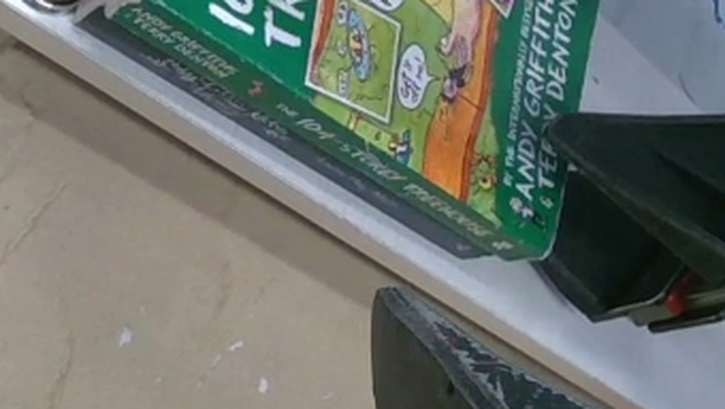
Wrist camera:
840 millimetres — is pixel x=77, y=299 closer than that to the camera? Write 1 for yes and 0 for no. -> 1
What depth does the camera see pixel x=312, y=324 at? -> 423 millimetres.
Compute the depth of pixel x=94, y=275 in camera coordinates. -> 348 millimetres.
I'd like the distance from the camera to pixel x=542, y=171. -> 374 millimetres.
How much distance separates the camera from pixel x=384, y=277? -> 460 millimetres.
Tell which is farther away: pixel x=305, y=30 or pixel x=299, y=243. -> Pixel x=299, y=243.
Work out how far pixel x=305, y=30 is from pixel x=94, y=275. -> 132 millimetres.
